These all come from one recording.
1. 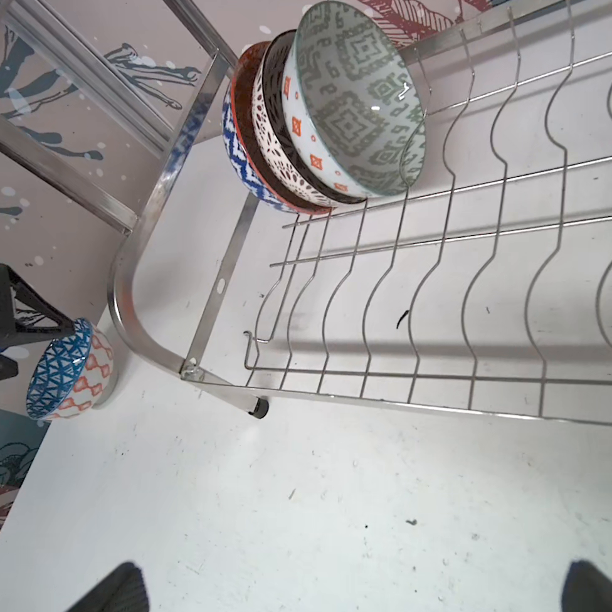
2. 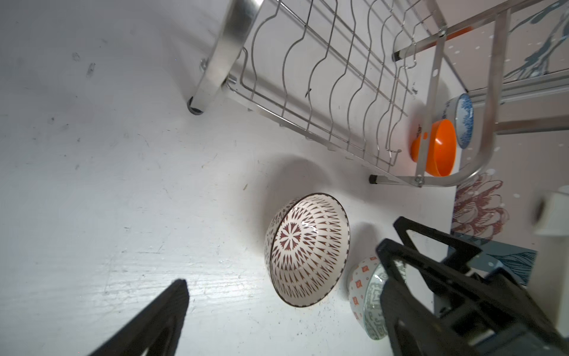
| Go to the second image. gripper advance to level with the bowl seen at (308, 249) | 13.3 cm |
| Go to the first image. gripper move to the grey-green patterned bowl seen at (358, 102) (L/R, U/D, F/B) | right 0.6 cm, up 9.5 cm, forward 30.9 cm |
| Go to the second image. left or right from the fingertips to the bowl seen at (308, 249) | right |
